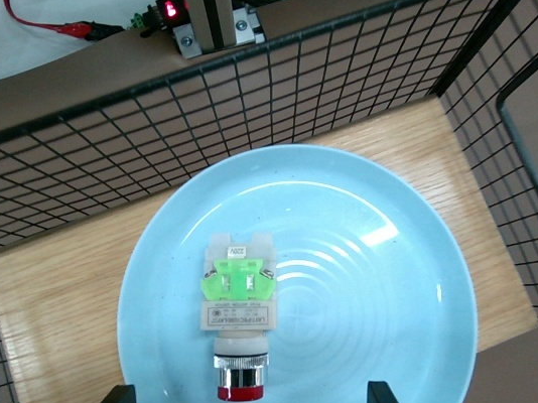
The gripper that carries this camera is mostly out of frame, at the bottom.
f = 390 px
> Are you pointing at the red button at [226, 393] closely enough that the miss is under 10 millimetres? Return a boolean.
false
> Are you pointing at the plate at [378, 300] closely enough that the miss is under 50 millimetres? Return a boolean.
false
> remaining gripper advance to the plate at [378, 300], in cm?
About 5.8 centimetres.
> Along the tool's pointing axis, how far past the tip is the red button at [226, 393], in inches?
It's 1.1 inches.
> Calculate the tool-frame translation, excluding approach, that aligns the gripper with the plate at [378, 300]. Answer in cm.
The gripper should go 6.6 centimetres to the right and 2.5 centimetres up.
